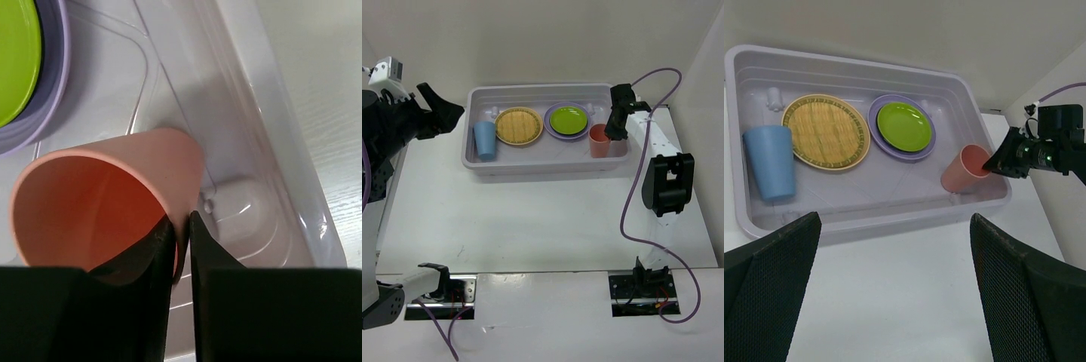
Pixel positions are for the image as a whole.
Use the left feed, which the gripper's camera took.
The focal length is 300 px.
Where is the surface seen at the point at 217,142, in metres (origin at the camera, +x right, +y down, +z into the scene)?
(0.030, -0.032, 0.240)

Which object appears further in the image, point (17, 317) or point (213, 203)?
point (213, 203)

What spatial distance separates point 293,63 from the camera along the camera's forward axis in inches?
8.75

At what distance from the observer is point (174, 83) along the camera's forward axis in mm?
232

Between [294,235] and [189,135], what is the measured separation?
129 mm

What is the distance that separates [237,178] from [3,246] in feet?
0.810

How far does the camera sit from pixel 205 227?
0.123 meters

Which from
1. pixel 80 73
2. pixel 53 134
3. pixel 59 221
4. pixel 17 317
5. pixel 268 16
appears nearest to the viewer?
pixel 17 317

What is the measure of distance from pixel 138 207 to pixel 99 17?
0.148 meters

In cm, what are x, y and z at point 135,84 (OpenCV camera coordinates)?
(-3.6, -7.7, 23.7)

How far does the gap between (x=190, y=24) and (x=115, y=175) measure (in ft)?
0.405

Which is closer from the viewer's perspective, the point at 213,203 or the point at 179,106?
the point at 179,106

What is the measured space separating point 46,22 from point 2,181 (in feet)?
0.493

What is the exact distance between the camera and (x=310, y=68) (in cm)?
22.1

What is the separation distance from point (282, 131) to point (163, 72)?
101 millimetres

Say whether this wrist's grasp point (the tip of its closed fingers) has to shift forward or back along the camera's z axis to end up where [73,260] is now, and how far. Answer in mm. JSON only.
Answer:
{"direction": "forward", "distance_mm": 22}

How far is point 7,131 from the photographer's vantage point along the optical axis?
10.16 inches

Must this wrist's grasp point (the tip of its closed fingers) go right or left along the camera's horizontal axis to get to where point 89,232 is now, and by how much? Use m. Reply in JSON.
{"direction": "left", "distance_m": 0.058}

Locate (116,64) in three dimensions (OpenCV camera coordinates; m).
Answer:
(-0.051, -0.092, 0.234)

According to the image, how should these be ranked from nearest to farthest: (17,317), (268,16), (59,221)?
(17,317) < (59,221) < (268,16)

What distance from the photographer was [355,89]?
0.221 m

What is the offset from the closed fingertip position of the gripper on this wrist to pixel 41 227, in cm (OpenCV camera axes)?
(-7.4, 0.6, 0.7)

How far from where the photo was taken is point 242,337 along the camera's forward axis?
34 millimetres

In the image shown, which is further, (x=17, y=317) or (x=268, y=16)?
(x=268, y=16)

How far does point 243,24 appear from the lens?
0.192 m

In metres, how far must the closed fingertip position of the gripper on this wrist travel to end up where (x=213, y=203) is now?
0.111

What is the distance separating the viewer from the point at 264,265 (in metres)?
0.275
